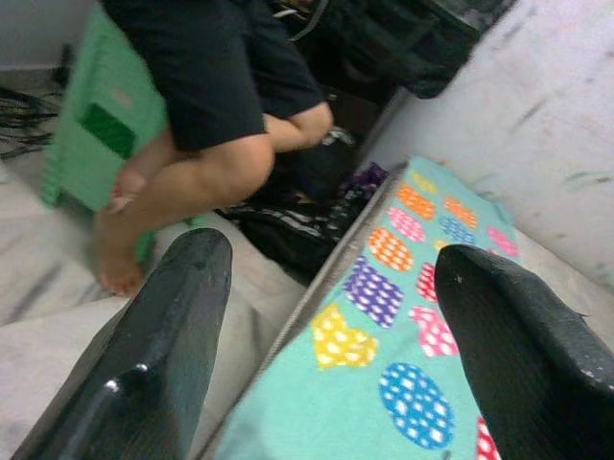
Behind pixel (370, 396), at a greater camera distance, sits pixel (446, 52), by 523 millimetres.
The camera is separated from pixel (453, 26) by 1020 millimetres.
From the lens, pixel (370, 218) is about 968 millimetres away.
